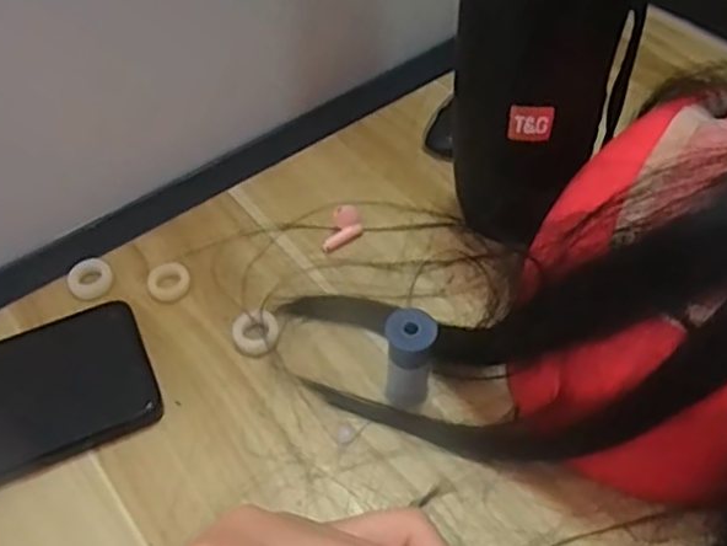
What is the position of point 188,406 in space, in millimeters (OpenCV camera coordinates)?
(-85, 64, 344)

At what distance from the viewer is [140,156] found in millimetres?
435

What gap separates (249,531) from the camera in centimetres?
17.1

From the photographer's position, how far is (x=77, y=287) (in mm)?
385

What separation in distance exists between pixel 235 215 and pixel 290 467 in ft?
0.537

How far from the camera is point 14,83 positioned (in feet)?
1.067

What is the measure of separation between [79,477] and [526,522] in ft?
0.652

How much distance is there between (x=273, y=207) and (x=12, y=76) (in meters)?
0.159

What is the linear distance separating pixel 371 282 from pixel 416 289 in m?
0.025

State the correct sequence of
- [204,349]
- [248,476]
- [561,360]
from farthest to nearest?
[204,349] > [248,476] > [561,360]

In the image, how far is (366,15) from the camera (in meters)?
0.485

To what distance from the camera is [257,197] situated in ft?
1.424

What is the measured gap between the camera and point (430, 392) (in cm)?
34.6

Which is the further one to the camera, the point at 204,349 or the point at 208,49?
the point at 208,49

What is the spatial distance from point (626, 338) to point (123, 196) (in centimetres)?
31.1

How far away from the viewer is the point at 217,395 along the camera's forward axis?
348 millimetres

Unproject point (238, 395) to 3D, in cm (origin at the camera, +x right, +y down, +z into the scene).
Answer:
(-6.1, 6.0, 34.8)

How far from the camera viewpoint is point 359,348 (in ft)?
1.184

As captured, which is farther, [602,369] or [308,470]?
[308,470]

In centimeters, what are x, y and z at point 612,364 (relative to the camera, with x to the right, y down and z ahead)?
(9.4, 3.4, 27.5)

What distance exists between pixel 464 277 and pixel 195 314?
0.477 ft

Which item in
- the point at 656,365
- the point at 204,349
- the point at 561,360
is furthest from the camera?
the point at 204,349
